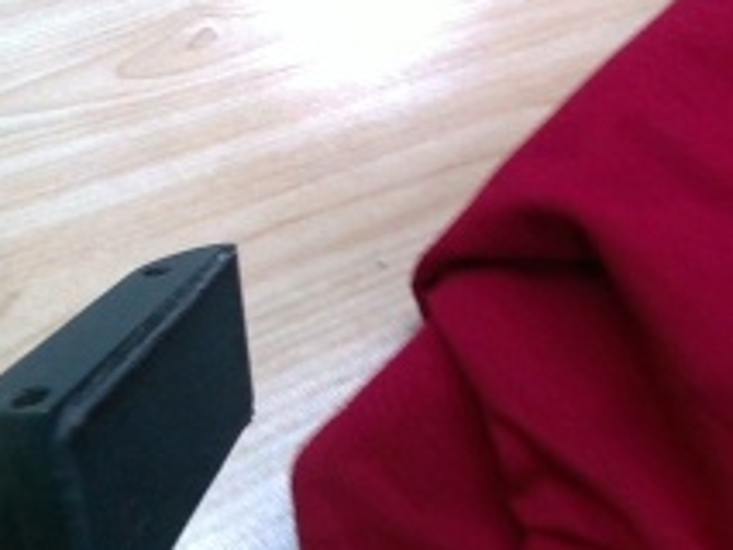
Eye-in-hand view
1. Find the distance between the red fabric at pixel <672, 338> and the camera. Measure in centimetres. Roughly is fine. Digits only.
13
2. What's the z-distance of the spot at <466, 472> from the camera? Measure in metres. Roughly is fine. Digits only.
0.13
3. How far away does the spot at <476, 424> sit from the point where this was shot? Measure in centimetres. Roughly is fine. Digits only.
13
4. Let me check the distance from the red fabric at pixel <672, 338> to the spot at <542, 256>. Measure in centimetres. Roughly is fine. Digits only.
3
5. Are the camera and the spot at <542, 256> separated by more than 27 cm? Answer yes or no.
No
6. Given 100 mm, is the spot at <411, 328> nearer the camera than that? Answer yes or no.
No
